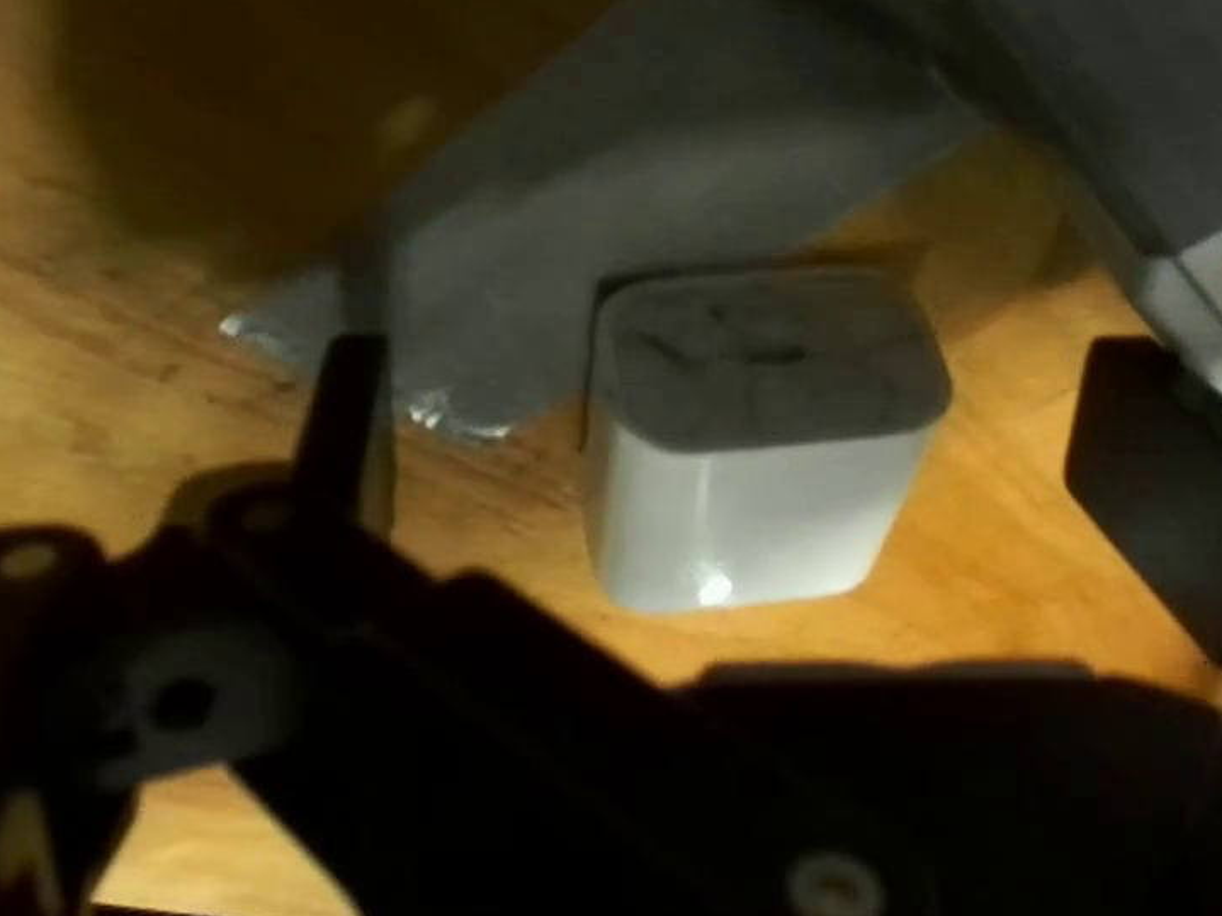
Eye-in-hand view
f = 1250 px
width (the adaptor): 0.04 m
